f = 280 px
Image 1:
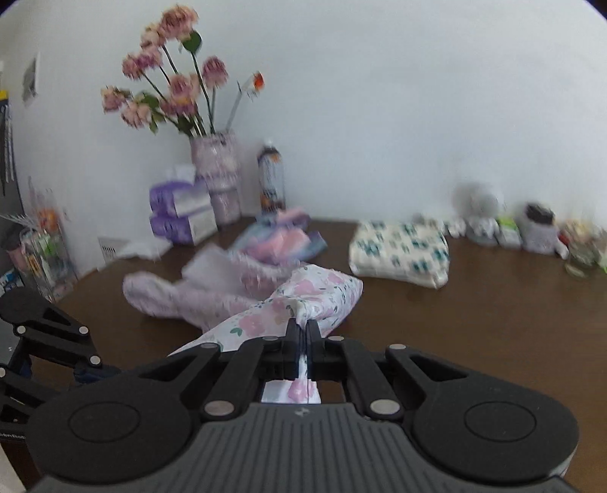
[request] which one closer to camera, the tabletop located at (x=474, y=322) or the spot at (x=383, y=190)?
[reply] The tabletop located at (x=474, y=322)
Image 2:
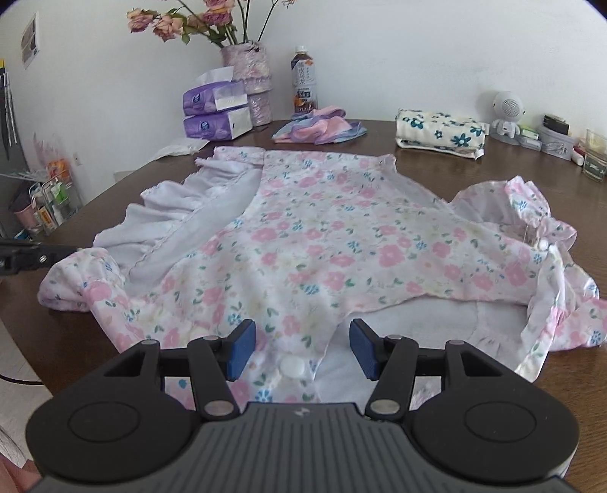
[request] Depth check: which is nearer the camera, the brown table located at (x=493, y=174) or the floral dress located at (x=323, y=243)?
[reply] The floral dress
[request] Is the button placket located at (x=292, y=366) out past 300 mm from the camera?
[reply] No
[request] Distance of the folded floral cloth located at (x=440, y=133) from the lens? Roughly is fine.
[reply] 411 mm
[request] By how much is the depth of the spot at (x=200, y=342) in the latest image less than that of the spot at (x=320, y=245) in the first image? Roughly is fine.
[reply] 467 mm
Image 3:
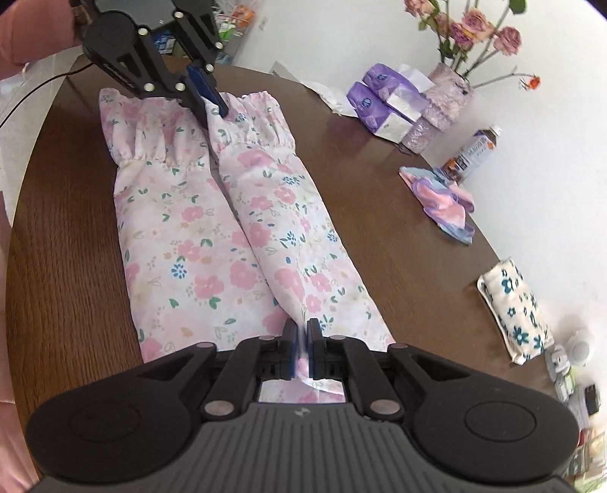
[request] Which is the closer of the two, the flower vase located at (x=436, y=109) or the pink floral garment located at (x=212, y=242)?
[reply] The pink floral garment
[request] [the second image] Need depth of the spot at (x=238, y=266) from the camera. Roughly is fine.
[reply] 218 mm
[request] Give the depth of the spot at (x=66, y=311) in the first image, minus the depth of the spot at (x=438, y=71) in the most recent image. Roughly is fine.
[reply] -120 mm
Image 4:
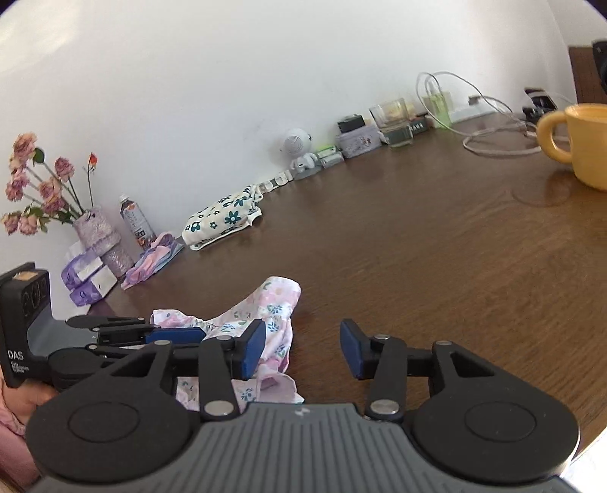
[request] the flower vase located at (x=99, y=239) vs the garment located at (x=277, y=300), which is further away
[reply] The flower vase
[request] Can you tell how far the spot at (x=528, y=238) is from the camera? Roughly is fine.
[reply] 178 mm
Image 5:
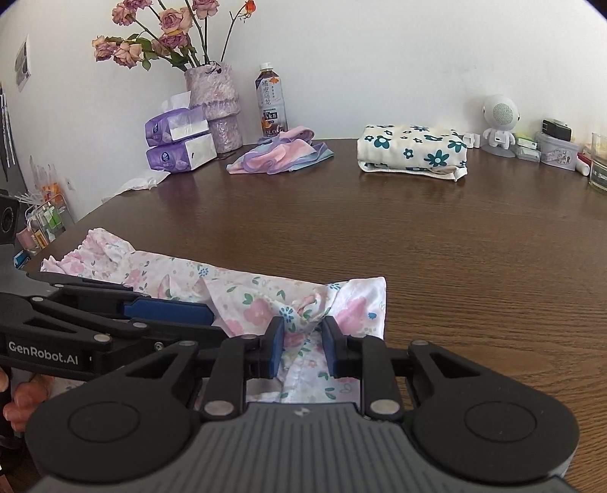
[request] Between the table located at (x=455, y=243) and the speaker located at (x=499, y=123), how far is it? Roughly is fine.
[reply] 428 mm
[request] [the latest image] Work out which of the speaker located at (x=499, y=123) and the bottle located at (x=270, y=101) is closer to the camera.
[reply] The speaker
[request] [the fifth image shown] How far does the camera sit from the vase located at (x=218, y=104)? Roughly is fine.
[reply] 587 mm
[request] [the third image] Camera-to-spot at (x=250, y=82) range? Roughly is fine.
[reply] 426 mm
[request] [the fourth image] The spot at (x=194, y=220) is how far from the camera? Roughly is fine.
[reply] 564 mm
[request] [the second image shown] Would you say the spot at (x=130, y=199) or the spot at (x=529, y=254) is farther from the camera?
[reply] The spot at (x=130, y=199)
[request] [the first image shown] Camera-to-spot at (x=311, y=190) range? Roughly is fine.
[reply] 722 mm
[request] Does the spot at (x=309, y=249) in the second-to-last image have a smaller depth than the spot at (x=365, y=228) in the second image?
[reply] No
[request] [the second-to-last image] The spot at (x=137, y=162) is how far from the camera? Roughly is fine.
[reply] 721 mm
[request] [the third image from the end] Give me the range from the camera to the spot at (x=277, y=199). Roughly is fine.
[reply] 208 mm
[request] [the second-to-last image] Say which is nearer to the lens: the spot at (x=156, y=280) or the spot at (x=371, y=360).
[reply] The spot at (x=371, y=360)
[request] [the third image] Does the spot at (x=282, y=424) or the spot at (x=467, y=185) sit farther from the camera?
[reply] The spot at (x=467, y=185)
